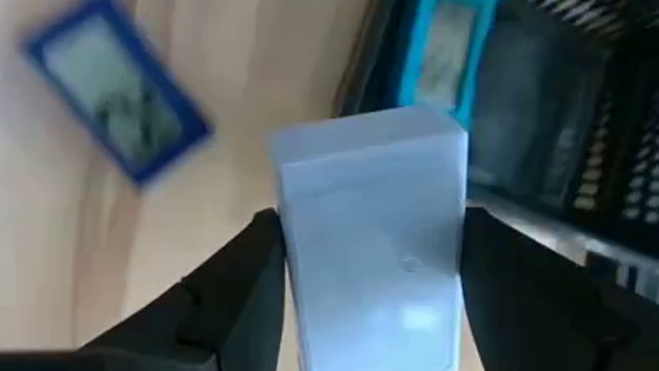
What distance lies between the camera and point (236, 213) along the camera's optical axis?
0.702ft

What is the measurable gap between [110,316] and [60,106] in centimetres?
7.8

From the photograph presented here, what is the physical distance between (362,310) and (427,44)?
0.142 m

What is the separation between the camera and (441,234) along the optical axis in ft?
0.335

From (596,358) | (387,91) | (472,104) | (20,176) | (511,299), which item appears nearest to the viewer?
(596,358)

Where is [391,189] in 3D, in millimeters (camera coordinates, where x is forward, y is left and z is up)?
(96, -11, -1)

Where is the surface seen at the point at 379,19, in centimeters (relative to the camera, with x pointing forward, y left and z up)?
(18.5, -1.7, 5.7)

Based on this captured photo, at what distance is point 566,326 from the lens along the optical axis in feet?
0.216

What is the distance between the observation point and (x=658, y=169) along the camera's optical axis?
235mm

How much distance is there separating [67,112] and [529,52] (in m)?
0.198

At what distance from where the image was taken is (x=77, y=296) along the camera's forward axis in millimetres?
198

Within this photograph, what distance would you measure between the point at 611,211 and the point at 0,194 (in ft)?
0.821

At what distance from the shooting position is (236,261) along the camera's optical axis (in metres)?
0.083

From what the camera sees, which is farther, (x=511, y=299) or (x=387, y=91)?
(x=387, y=91)

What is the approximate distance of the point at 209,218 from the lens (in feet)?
0.691

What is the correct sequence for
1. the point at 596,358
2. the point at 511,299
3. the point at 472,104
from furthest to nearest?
the point at 472,104
the point at 511,299
the point at 596,358

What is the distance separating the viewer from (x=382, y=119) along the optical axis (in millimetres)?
101

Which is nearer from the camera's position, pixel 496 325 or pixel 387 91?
pixel 496 325

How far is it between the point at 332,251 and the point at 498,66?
17.7 cm

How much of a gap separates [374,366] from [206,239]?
0.372 ft

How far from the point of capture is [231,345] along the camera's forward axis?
0.220 feet

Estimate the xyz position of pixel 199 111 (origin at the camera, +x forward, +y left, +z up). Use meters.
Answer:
(0.192, 0.046, 0.026)

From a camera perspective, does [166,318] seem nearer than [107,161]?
Yes
